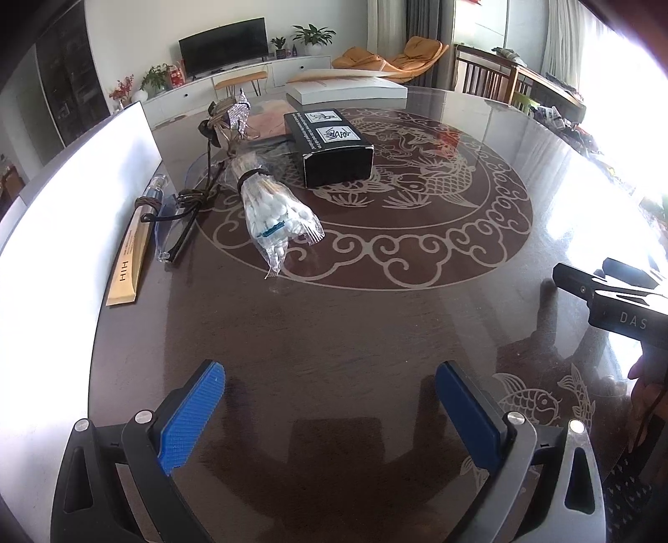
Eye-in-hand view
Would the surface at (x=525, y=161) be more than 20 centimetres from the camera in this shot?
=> Yes
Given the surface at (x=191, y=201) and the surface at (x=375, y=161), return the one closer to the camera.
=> The surface at (x=191, y=201)
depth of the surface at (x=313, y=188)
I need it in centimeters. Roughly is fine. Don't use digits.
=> Twenty centimetres
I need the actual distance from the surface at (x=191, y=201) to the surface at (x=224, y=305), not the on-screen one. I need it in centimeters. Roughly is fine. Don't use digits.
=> Eleven centimetres
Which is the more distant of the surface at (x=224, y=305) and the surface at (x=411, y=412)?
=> The surface at (x=224, y=305)
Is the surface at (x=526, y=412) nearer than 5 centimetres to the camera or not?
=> No
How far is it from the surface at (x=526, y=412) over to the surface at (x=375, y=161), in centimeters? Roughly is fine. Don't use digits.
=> Twenty-four centimetres
